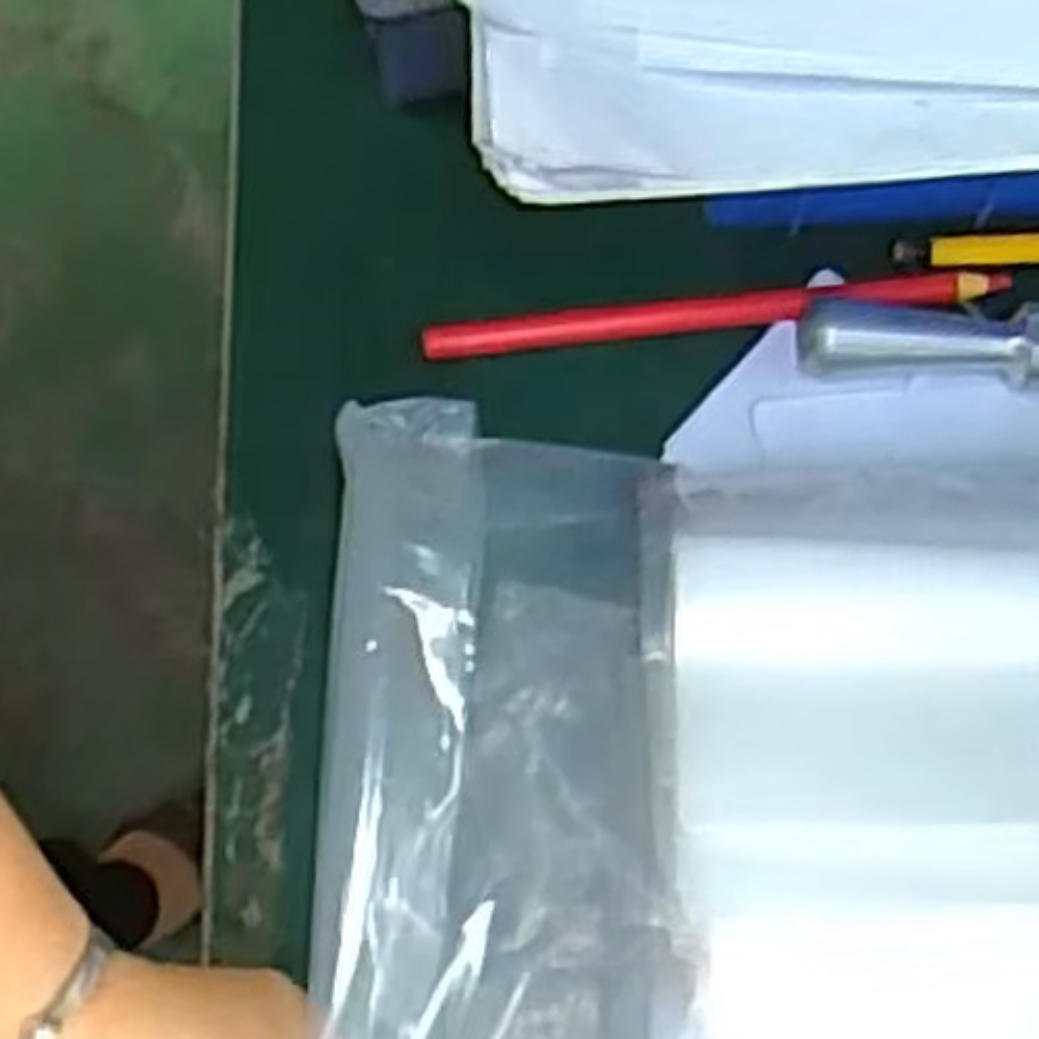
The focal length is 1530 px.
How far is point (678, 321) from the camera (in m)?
0.422
